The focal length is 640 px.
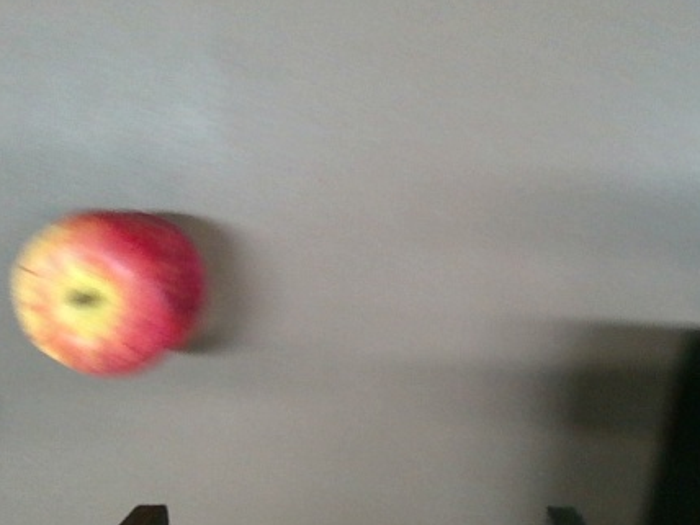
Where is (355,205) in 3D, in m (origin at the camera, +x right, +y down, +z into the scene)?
(0.003, -0.027, 0.303)

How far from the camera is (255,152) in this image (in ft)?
0.996

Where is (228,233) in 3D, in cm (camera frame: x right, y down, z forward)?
(-5.8, -1.4, 31.1)

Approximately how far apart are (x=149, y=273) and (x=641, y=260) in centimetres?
22.1

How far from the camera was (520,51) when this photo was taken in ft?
0.938

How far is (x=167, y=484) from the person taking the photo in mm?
333

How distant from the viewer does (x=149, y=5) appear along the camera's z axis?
29.8cm

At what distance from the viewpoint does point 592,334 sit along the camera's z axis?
0.301m

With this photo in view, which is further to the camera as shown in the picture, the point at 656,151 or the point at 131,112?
the point at 131,112

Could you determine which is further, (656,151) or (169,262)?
(656,151)

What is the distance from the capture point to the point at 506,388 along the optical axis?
30.8cm

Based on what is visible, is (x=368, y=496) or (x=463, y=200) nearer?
(x=463, y=200)

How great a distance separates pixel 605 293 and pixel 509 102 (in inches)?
4.00

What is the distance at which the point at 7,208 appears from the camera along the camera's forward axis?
0.318 meters

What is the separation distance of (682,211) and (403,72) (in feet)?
0.478

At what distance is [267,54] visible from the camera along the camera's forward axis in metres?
0.297

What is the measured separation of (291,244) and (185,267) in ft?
0.176
